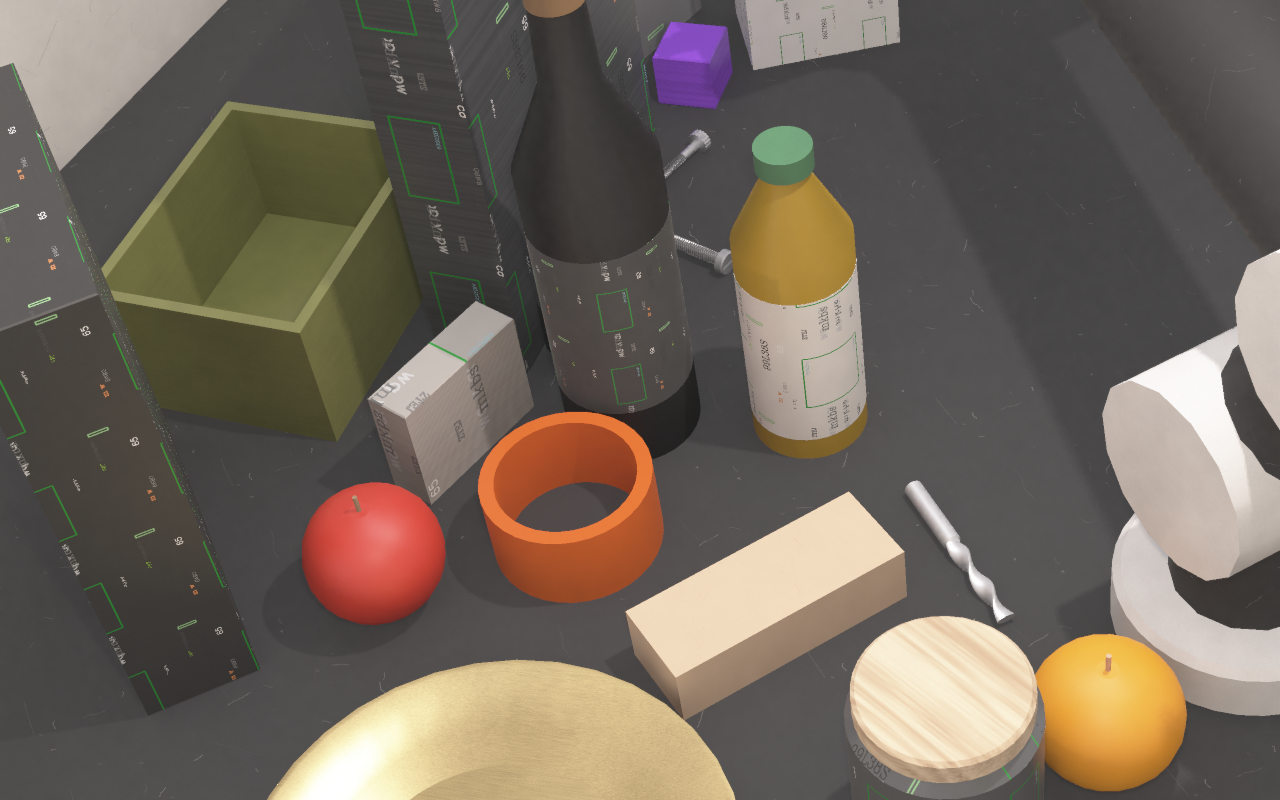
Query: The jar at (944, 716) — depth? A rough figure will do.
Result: ~89 centimetres
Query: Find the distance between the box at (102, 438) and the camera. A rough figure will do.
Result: ~95 centimetres
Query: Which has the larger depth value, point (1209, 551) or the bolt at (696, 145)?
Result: The bolt at (696, 145)
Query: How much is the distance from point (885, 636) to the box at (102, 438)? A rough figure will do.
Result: ~36 centimetres
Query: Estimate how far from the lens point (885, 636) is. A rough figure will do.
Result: ~92 centimetres
